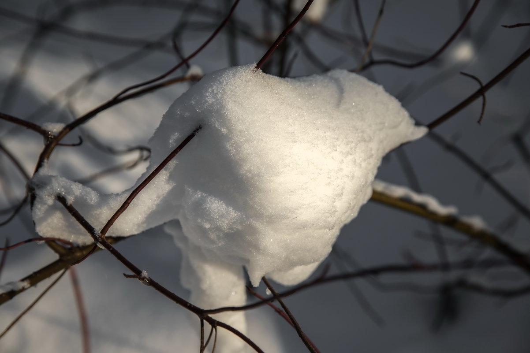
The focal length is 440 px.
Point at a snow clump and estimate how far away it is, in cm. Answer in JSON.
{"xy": [250, 180], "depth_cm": 25.0}
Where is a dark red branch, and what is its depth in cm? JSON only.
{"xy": [147, 182], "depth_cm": 23.0}
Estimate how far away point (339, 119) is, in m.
0.27
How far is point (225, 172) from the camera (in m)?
0.26
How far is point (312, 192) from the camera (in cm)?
25.4
